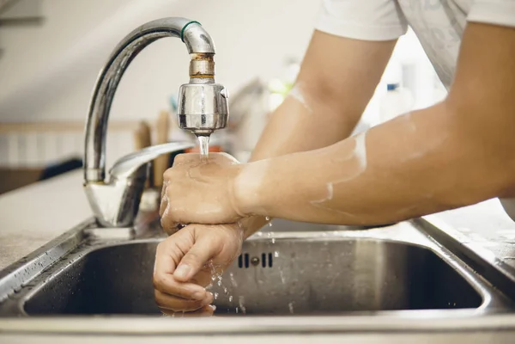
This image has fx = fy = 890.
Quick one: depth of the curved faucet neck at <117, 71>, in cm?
105.2 centimeters
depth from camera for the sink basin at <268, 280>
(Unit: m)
1.067 meters
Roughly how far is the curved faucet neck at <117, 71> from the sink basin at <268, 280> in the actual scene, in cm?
30.6 centimeters
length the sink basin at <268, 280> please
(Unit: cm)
50.8 centimeters
